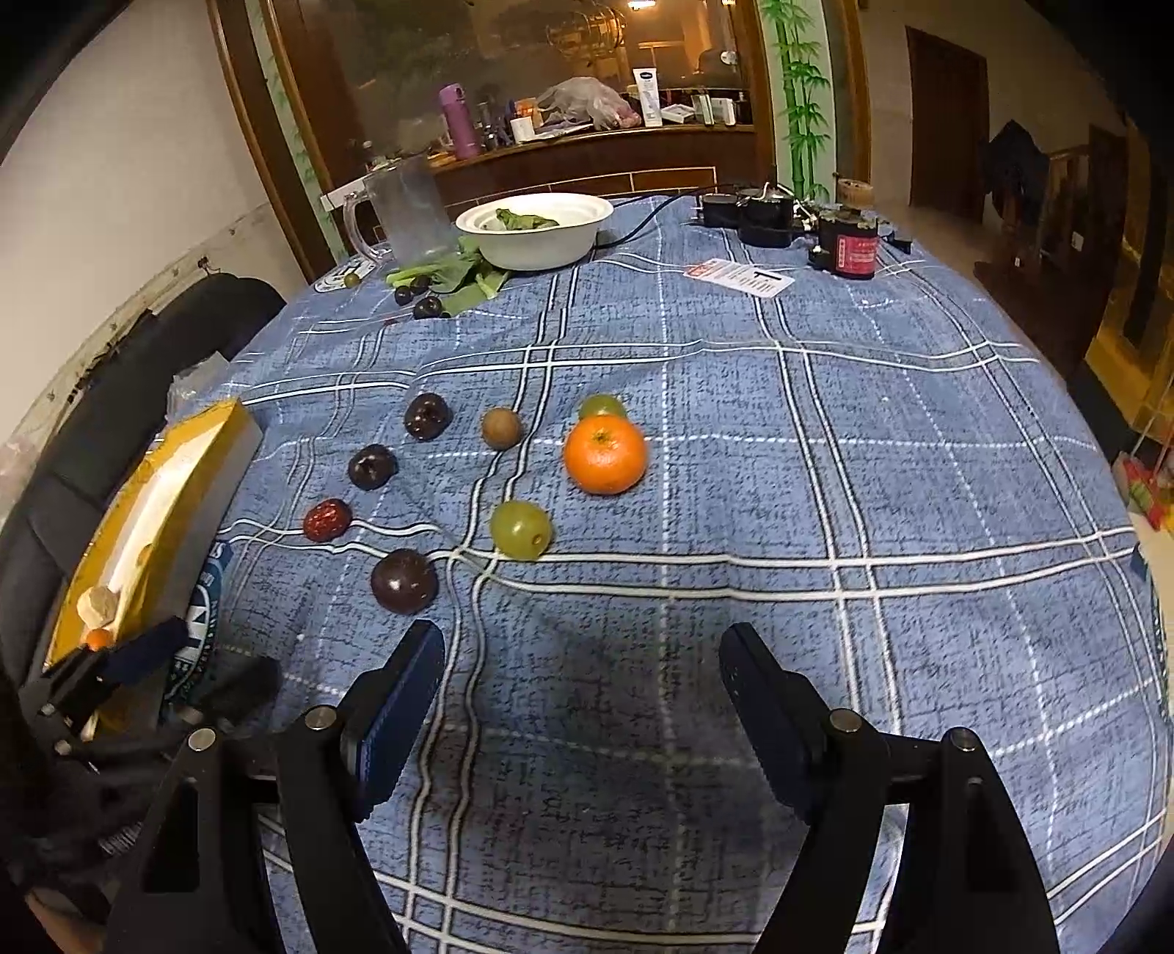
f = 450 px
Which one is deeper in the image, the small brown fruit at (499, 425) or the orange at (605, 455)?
small brown fruit
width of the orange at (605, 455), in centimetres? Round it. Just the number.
4
